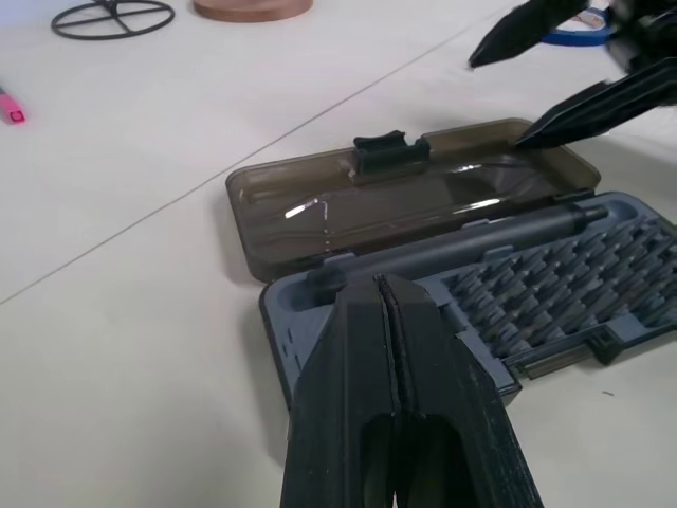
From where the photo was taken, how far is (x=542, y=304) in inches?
6.54

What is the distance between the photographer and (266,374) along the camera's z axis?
16.1cm

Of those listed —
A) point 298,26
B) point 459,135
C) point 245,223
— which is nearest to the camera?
point 245,223

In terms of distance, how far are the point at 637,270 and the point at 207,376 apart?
185mm

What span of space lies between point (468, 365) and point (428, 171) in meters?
0.19

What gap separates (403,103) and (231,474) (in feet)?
0.90

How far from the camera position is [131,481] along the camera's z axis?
0.435 feet

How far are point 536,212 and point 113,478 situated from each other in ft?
0.65

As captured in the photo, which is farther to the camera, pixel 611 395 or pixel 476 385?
pixel 611 395

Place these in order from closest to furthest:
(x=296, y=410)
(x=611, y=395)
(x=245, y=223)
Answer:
1. (x=296, y=410)
2. (x=611, y=395)
3. (x=245, y=223)

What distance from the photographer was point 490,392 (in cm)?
6.3

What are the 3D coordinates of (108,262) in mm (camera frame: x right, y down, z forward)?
(-111, 2, 202)

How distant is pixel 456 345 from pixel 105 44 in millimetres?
460

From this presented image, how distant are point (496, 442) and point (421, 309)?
0.03 metres

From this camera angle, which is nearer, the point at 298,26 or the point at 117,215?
the point at 117,215

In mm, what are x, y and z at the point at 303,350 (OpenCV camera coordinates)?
(-12, 33, 149)

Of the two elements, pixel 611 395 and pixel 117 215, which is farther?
pixel 117 215

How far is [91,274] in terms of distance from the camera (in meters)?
0.20

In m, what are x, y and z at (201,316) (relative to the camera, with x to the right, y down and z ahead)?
(-0.058, 0.025, 0.180)

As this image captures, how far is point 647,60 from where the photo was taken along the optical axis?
0.19m

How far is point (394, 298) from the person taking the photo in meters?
0.08

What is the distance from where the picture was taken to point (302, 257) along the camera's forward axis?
0.617 ft

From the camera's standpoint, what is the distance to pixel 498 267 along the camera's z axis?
0.18 meters
